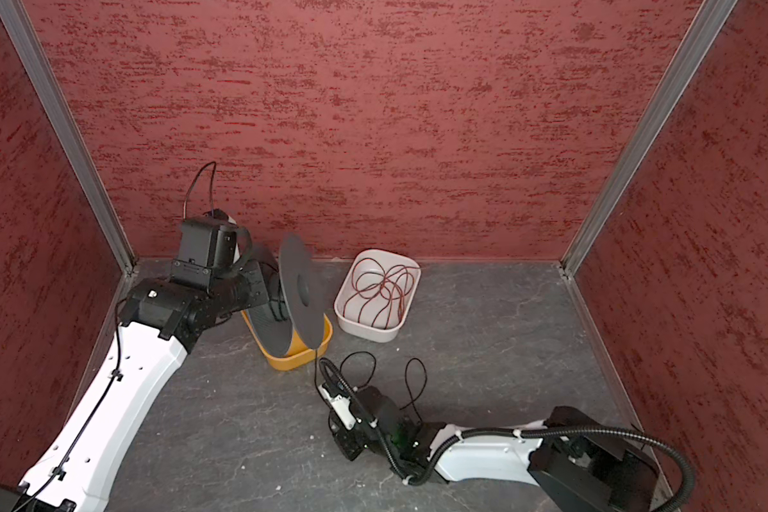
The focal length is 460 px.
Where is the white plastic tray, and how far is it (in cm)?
(377, 287), 117.9 cm
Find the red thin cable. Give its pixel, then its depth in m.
(381, 289), 1.175 m
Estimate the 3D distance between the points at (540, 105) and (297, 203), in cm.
55.7
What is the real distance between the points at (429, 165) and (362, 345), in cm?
43.2
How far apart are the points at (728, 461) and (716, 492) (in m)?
0.068
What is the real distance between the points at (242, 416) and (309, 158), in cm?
57.6
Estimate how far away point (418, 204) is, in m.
1.117
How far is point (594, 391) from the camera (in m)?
1.007
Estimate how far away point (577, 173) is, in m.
1.057
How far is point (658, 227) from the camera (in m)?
0.950
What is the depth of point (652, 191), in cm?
96.7
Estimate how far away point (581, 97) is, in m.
0.914
